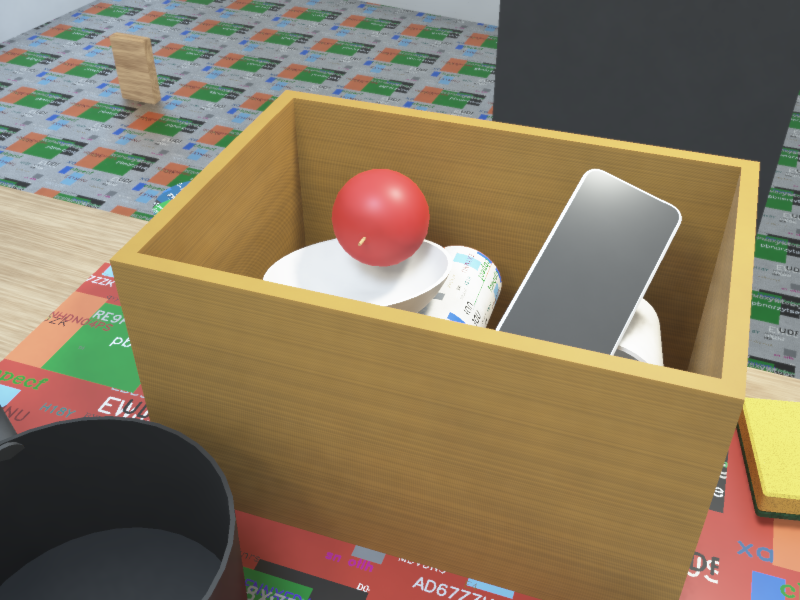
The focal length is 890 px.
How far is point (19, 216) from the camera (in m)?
1.001
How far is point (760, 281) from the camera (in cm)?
245.8
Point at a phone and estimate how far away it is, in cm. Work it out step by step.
Location: (594, 266)
Opposite edges: (543, 246), (642, 297)
Span in the image = √((642 - 543)² + (297 - 246)²) = 111 px
Real span ≈ 7.5 cm
Depth = focal length · real span / span in the image = 890 · 7.5 / 111 = 60.1 cm
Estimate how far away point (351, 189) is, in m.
0.663
